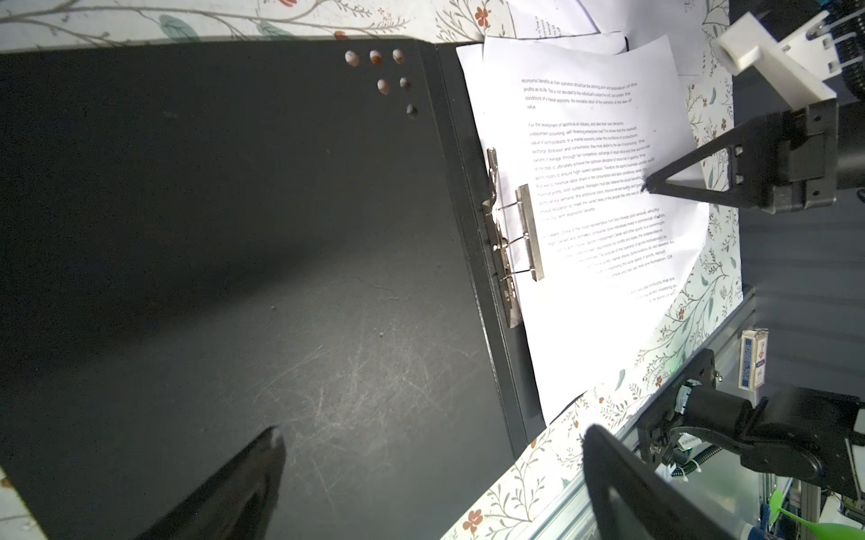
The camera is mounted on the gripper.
Would shifting the gripper to the left, as the camera sees it, shrink its sideways misalignment with the metal spine clip?
=> no
Does the paper at (584,119) appear somewhere other than left of the photo's centre?
=> yes
Should someone push the metal spine clip leftward, as the camera sees it, to bring it within the gripper's reach?
=> yes
